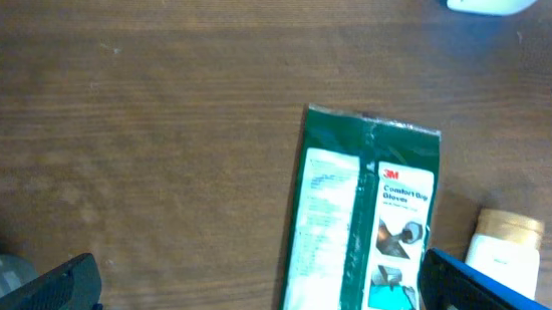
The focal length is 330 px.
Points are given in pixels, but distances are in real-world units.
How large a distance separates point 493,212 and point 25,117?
1.499 feet

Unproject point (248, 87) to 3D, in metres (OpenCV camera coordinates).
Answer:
(-0.028, -0.068, 0.329)

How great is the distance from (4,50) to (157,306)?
0.939ft

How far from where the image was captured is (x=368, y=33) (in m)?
0.355

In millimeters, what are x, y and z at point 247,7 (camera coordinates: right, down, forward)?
(-30, -155, 341)

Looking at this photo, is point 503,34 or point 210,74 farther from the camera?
point 503,34

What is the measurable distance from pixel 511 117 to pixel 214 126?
1.050 feet

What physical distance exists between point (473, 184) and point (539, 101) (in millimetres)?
126

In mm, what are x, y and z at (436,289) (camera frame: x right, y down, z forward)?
(43, 36, 88)

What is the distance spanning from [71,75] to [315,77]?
24.3 cm

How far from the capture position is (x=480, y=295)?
0.073 metres

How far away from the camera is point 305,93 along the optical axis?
0.336 metres

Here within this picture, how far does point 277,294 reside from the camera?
0.998 feet

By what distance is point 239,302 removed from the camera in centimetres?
29.9

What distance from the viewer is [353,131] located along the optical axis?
32.9cm

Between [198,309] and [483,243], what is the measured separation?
271mm

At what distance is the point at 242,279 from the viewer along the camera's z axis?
30.2 cm

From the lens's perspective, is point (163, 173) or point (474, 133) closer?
point (163, 173)

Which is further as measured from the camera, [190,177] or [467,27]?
[467,27]

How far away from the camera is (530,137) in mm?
362

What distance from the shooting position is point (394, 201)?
1.031 feet
